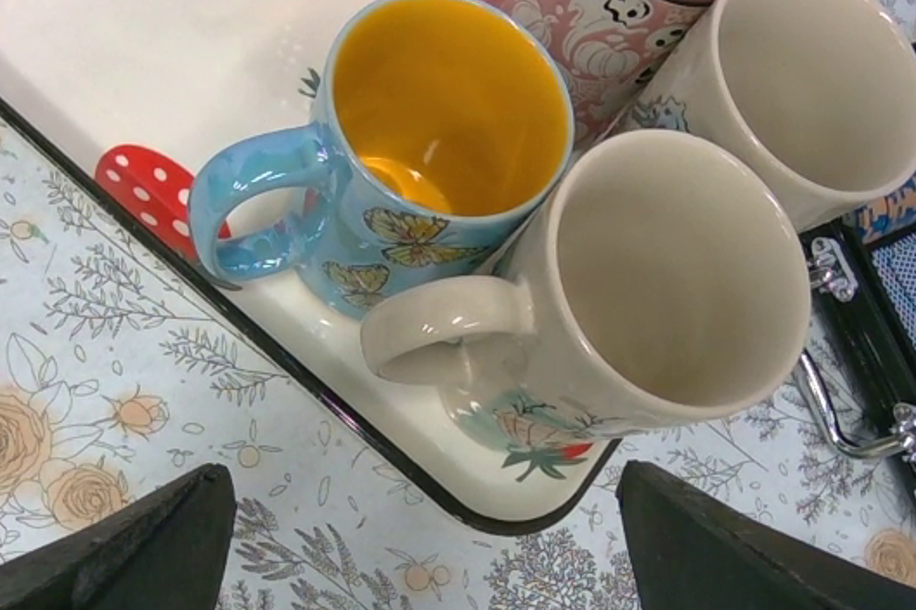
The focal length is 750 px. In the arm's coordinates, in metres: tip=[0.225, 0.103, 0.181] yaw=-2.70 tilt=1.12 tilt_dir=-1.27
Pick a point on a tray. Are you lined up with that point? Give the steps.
Tray: at (270, 317)
Spot straight below the gripper: (315, 521)
Error right in the picture ≈ -0.023 m
Error up in the picture ≈ 0.086 m
Picture right, in the arm's axes = (cos(yaw), sin(yaw)) = (cos(-2.70), sin(-2.70)) = (-0.904, -0.427)
Picture up, in the arm's axes = (-sin(yaw), cos(yaw)) = (0.427, -0.904)
Move = error right × picture right + error up × picture up = -0.023 × (-0.904, -0.427) + 0.086 × (0.427, -0.904) = (0.058, -0.068) m
Goal = tip + move = (0.225, 0.103) + (0.058, -0.068) = (0.283, 0.035) m
Length of the move = √(0.058² + (-0.068)²) = 0.089 m
Lined up (within 0.02 m)? 0.089 ≥ 0.02, so no
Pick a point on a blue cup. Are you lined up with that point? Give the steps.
Blue cup: at (452, 120)
Spot straight below the gripper: (315, 521)
Error right in the picture ≈ 0.043 m
Error up in the picture ≈ 0.159 m
Picture right, in the arm's axes = (cos(yaw), sin(yaw)) = (cos(-2.70), sin(-2.70)) = (-0.904, -0.427)
Picture up, in the arm's axes = (-sin(yaw), cos(yaw)) = (0.427, -0.904)
Move = error right × picture right + error up × picture up = 0.043 × (-0.904, -0.427) + 0.159 × (0.427, -0.904) = (0.029, -0.162) m
Goal = tip + move = (0.225, 0.103) + (0.029, -0.162) = (0.254, -0.059) m
Length of the move = √(0.029² + (-0.162)²) = 0.165 m
Lined up (within 0.02 m)? 0.165 ≥ 0.02, so no
